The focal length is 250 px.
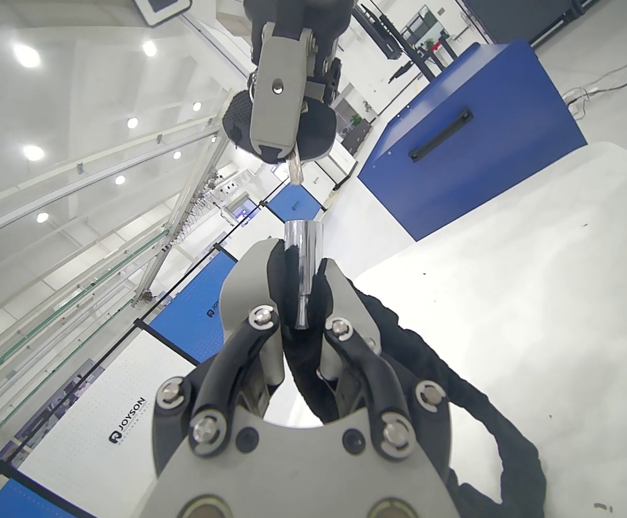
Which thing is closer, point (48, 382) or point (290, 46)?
point (290, 46)

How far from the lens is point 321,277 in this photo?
0.381ft

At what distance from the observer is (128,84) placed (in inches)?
134.60

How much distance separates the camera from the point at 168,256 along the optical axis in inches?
231.10

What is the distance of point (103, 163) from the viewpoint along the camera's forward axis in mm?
3801

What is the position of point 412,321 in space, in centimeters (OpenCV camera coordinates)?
(17.8, 11.2, 45.5)

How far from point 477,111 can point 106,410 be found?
10.386ft

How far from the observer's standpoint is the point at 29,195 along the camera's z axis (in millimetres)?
2984

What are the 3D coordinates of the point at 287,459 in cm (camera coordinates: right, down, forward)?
(-0.6, 4.5, 5.4)

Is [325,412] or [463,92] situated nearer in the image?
[325,412]

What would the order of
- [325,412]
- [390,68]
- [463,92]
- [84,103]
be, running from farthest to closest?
1. [390,68]
2. [84,103]
3. [463,92]
4. [325,412]

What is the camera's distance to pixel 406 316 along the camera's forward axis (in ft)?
1.562

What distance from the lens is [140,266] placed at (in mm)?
5479

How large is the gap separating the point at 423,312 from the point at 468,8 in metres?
4.263

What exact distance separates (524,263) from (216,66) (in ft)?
17.890

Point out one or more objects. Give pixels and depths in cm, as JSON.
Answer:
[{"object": "key", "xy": [295, 171], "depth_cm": 12.8}, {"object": "lock", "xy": [302, 235], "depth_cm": 12.0}]

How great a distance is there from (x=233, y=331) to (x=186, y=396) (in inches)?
1.03

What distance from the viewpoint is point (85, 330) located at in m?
4.600
